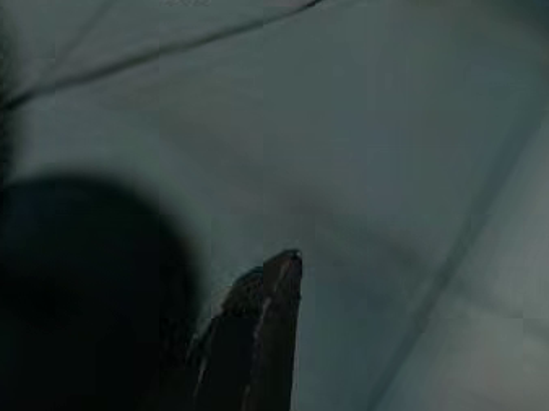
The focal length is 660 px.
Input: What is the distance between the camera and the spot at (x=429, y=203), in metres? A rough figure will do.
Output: 0.79
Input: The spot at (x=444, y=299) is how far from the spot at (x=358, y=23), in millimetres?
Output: 370
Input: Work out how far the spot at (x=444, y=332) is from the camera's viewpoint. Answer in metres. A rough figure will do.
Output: 0.75
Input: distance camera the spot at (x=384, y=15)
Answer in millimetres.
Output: 871
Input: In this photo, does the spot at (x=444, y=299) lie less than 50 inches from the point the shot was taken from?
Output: yes
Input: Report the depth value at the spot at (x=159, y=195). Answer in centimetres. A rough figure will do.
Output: 85
